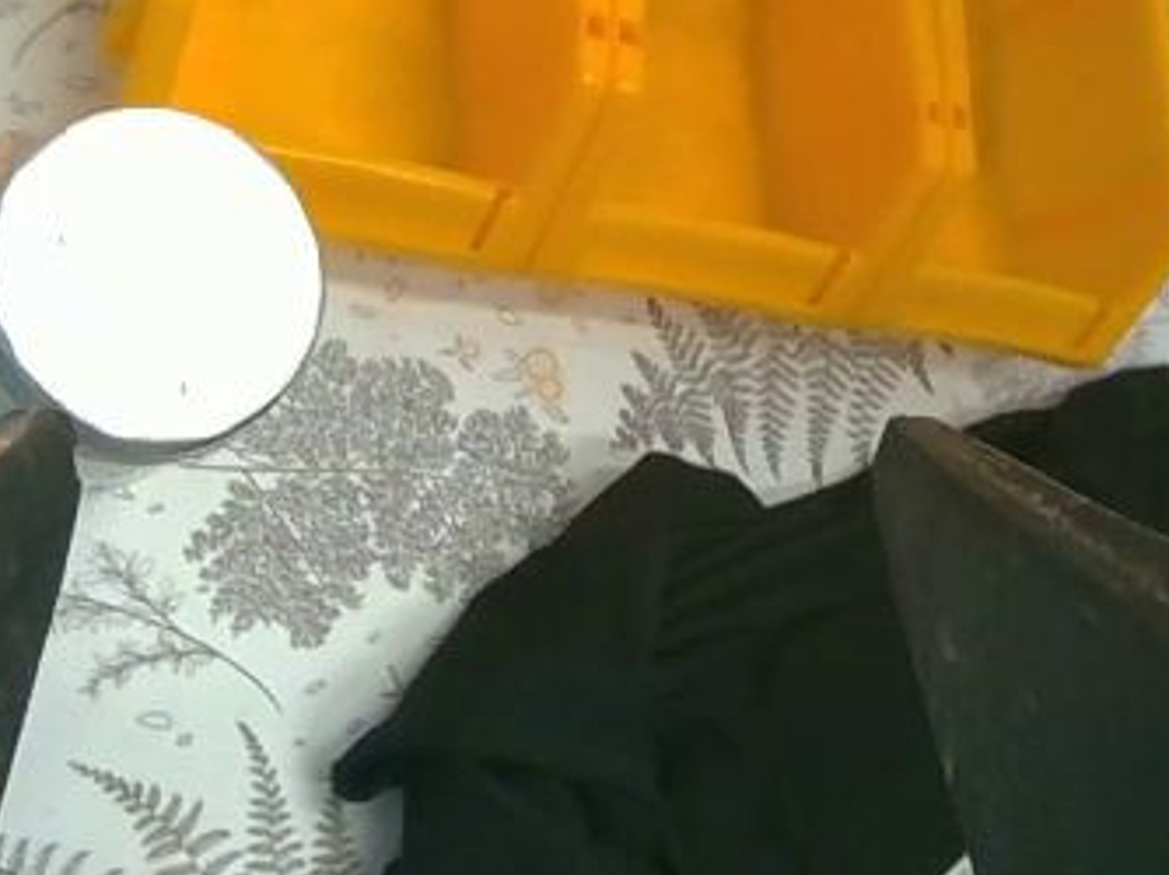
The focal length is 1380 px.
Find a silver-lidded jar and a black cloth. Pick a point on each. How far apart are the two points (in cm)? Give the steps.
Silver-lidded jar: pixel (138, 288), depth ~ 21.9 cm
Black cloth: pixel (666, 761), depth ~ 37.9 cm
Gap across the image ~ 16.8 cm
Depth gap = 37.9 - 21.9 = 16.0 cm
Distance = sqrt(gap across the image**2 + depth gap**2) = sqrt(16.8**2 + 16.0**2) = 23.2 cm
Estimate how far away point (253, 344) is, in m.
0.226
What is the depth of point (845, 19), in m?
0.453
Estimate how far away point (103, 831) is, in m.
0.336
